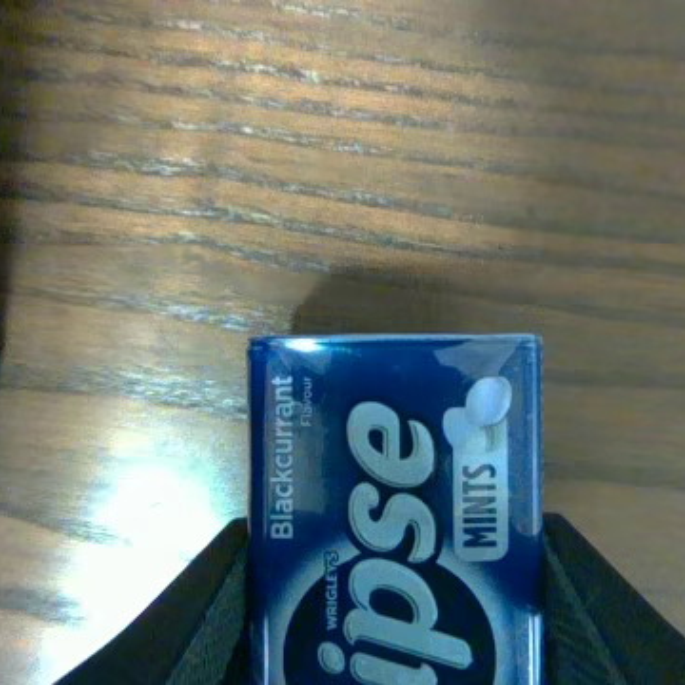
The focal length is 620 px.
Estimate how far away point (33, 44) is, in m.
0.104
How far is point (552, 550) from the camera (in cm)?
7.5
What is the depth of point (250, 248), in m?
0.104
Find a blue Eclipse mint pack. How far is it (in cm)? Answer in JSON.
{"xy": [398, 548], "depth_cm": 7.3}
